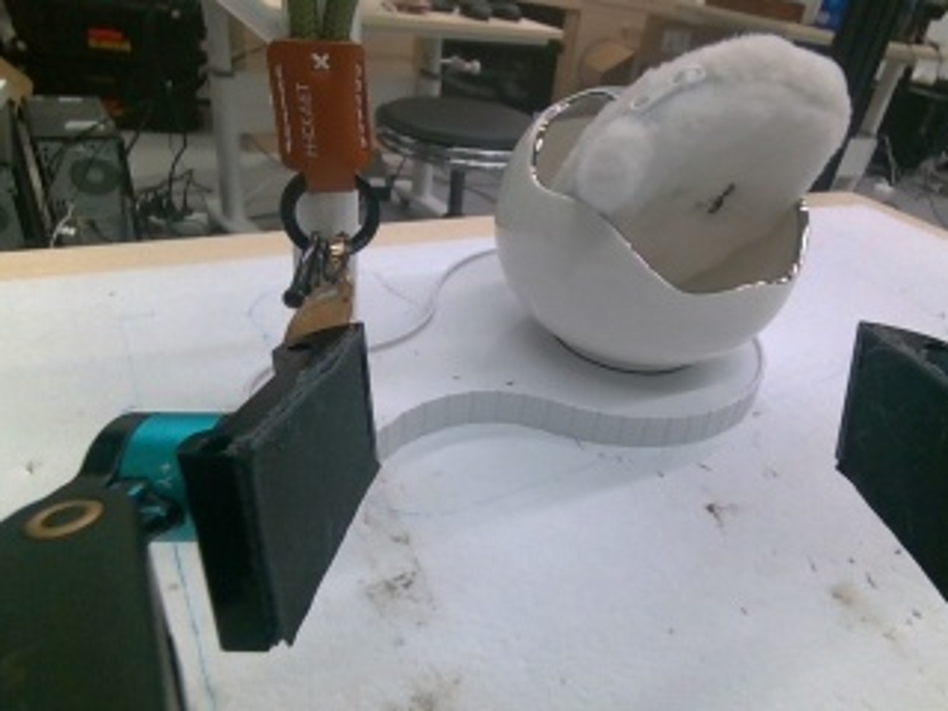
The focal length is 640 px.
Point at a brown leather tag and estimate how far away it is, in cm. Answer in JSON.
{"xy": [318, 78], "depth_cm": 17.2}
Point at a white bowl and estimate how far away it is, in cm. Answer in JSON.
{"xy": [632, 321], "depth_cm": 24.5}
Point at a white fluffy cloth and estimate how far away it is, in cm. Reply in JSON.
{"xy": [700, 155], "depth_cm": 22.2}
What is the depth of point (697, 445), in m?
0.271
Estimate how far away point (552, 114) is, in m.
0.273
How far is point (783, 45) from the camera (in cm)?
22.0
